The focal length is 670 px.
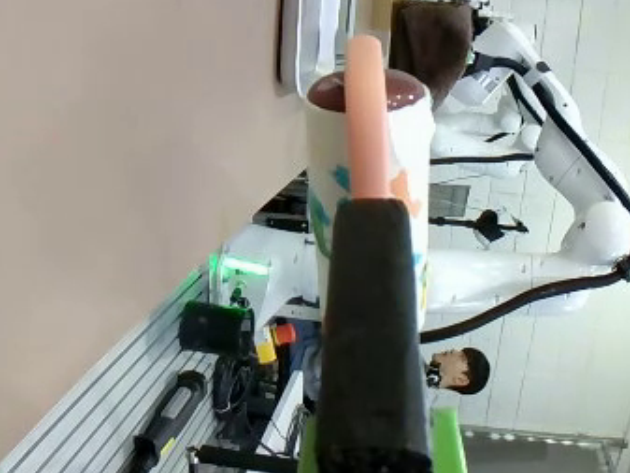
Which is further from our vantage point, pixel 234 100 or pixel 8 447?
pixel 234 100

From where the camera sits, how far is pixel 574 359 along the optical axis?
13.682 ft

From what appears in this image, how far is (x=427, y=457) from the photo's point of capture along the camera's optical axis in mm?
104

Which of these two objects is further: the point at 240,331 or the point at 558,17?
the point at 558,17

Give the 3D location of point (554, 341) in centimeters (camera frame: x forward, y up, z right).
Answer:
(417.5, -67.7, 156.0)

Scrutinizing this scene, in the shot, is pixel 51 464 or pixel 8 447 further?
pixel 51 464

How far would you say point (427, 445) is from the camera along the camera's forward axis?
10.5 cm

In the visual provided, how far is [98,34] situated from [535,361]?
4258mm

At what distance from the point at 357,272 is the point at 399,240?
0.016m

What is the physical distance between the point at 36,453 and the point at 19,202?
376 mm

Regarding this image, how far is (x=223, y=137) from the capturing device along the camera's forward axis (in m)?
0.676

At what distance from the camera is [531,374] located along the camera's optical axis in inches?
167.79

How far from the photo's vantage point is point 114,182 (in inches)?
18.00

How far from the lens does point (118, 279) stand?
47.9 centimetres

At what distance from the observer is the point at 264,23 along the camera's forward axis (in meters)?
0.764

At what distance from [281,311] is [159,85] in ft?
2.777

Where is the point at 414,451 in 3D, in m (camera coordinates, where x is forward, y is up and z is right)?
(0.103, -0.034, 0.015)
